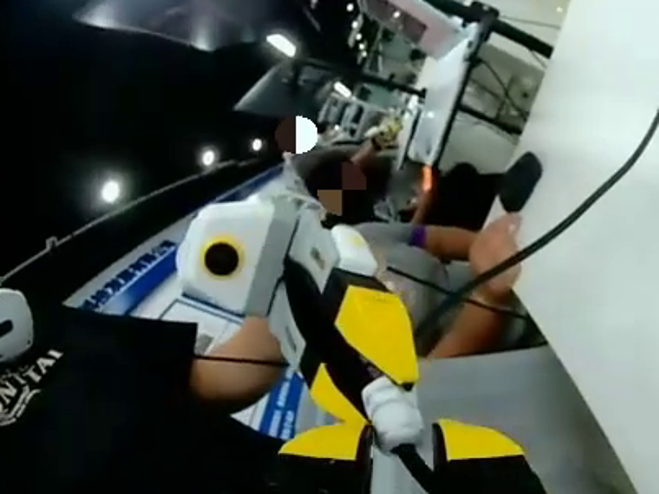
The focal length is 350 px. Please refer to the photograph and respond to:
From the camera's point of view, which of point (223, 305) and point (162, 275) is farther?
point (162, 275)

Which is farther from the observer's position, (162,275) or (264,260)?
(162,275)

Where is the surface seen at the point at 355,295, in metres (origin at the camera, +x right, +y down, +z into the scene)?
(0.011, 0.020, 0.143)

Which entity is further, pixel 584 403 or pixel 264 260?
pixel 584 403

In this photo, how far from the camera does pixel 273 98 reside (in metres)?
1.277

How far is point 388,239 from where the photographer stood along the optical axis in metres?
0.773

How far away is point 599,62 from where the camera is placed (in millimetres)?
302

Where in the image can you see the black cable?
[417, 468]

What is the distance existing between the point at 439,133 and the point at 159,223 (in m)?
2.741

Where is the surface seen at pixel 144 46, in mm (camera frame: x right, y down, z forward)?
(-1480, -1497, 2038)

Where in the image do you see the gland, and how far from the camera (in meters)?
[393, 414], 0.108 meters

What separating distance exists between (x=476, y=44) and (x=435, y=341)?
0.518 m

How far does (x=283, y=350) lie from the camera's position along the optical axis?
0.202 meters

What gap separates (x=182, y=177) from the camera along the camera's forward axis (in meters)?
3.057

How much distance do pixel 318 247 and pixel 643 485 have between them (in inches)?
10.68

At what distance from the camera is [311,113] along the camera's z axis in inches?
54.05

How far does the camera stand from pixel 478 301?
46.5 centimetres

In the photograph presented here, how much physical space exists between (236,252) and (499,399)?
27.7 cm

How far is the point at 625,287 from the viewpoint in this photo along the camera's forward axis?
20.9 centimetres
